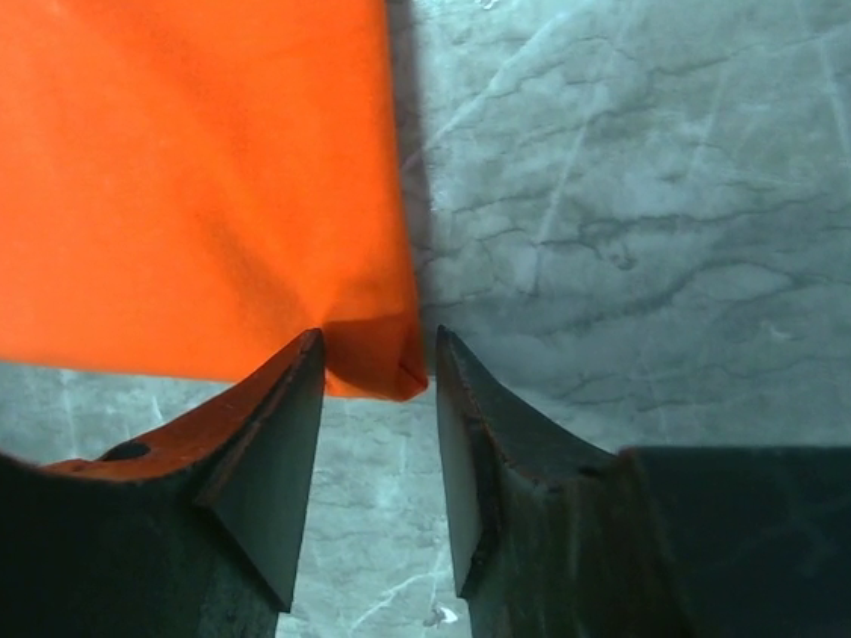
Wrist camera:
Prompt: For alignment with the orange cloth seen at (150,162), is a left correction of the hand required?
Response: yes

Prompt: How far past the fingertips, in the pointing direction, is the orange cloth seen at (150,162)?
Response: approximately 3.8 centimetres

